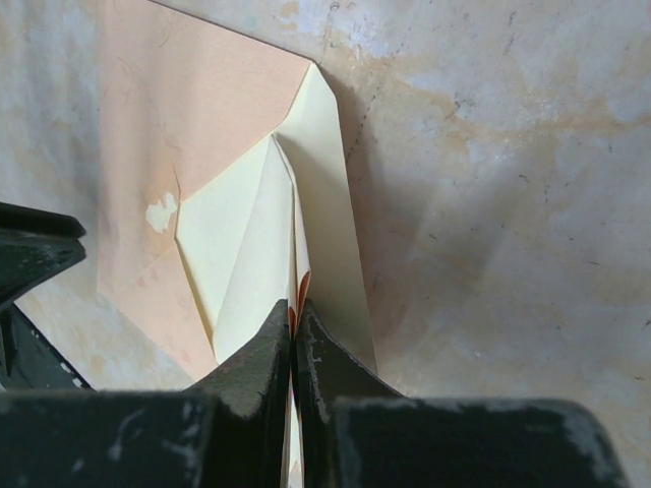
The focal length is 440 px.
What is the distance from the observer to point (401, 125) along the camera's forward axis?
0.122 metres

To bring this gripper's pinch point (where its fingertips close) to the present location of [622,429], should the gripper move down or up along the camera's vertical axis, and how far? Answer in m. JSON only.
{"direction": "down", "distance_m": 0.026}

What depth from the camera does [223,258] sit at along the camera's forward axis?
0.178 meters

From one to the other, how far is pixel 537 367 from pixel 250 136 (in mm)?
114

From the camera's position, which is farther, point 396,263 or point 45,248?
point 45,248

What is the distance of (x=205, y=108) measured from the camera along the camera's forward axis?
0.532ft

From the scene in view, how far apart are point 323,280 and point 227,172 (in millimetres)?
59

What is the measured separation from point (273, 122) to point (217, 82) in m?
0.029

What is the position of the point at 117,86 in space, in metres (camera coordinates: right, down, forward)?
(-0.092, -0.069, 0.189)

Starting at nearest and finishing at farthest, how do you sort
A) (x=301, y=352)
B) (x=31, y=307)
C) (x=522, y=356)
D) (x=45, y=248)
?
1. (x=301, y=352)
2. (x=522, y=356)
3. (x=45, y=248)
4. (x=31, y=307)

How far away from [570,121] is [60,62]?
225 millimetres

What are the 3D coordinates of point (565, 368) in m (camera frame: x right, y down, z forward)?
(0.063, 0.033, 0.117)

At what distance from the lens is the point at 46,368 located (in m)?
0.336

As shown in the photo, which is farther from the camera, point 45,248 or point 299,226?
point 45,248

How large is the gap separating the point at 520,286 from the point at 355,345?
0.174 ft

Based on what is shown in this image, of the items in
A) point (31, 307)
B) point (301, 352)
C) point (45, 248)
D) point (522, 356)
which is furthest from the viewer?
point (31, 307)

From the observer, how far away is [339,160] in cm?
13.3

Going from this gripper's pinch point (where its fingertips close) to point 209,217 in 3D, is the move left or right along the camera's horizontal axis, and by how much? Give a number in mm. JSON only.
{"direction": "left", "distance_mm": 37}

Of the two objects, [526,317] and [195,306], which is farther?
[195,306]

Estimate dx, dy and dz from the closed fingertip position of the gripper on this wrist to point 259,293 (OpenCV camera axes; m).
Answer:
(-0.015, -0.003, 0.017)

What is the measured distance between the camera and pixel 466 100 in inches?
4.38

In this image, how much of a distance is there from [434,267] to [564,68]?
0.059m

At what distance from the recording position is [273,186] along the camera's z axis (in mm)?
148

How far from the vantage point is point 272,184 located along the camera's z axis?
5.81 inches

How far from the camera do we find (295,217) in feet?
0.451

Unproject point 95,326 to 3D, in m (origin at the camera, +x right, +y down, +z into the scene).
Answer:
(-0.145, 0.052, 0.270)

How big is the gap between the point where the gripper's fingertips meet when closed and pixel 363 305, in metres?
0.024
